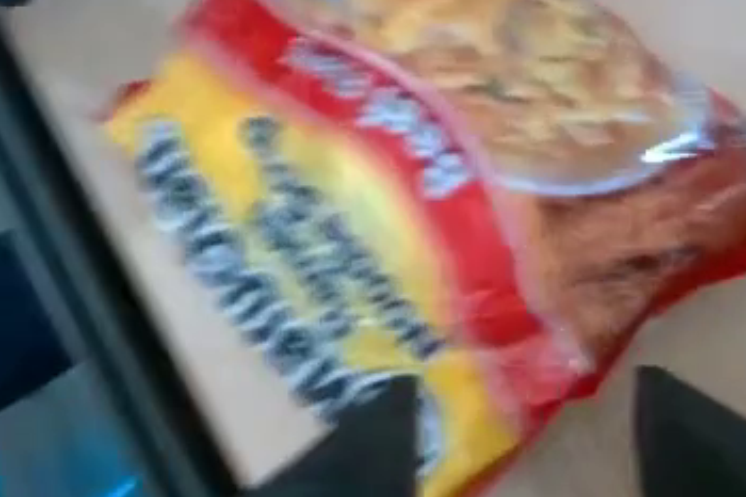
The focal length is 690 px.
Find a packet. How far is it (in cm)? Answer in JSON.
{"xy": [450, 184], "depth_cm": 13.0}
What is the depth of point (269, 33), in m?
0.142
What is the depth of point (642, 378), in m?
0.103
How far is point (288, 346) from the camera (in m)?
0.141
